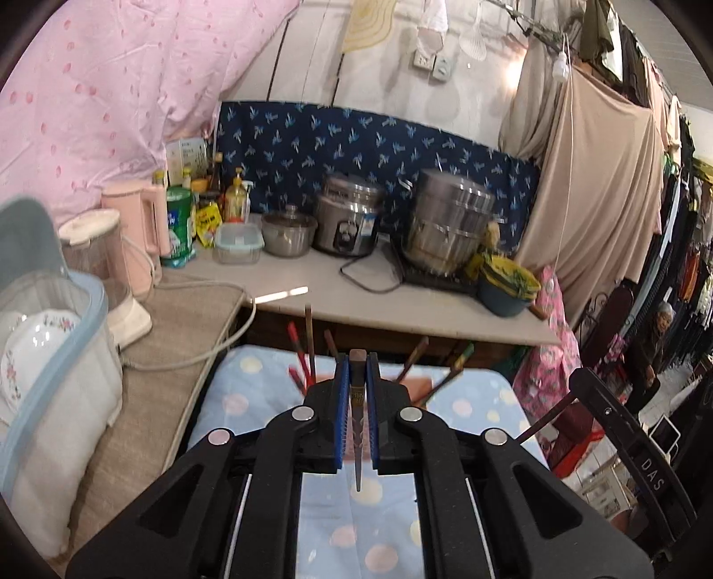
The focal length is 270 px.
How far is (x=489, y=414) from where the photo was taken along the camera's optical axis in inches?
19.98

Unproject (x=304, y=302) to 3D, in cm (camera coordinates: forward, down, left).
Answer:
(67.9, 3.4, 13.3)

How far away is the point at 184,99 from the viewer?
0.607 metres

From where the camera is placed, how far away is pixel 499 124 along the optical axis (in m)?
1.031

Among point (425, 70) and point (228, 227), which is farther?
point (425, 70)

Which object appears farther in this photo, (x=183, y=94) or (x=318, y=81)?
(x=318, y=81)

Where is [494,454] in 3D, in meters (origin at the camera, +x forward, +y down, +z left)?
(0.054, 0.042, -0.035)

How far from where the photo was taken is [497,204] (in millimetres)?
1072

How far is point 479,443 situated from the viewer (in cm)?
6.2

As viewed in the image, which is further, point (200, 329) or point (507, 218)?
point (507, 218)

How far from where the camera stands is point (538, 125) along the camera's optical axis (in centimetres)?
87.8

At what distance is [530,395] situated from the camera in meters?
0.918

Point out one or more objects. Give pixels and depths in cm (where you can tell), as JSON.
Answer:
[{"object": "pink perforated utensil holder", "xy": [419, 383], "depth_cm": 39.2}, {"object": "rice cooker", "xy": [347, 222], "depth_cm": 86.2}, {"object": "light blue dotted cloth", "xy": [249, 392], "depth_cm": 45.4}, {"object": "counter", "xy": [311, 293], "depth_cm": 71.8}, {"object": "dark brown chopstick", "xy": [356, 401]}, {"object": "blue bowl", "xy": [502, 302], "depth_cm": 81.4}]

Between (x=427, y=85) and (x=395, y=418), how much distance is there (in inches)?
51.66

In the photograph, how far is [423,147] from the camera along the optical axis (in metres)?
0.987

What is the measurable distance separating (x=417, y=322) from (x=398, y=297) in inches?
4.58

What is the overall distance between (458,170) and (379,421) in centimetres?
119.1

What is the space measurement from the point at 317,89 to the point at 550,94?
3.496ft
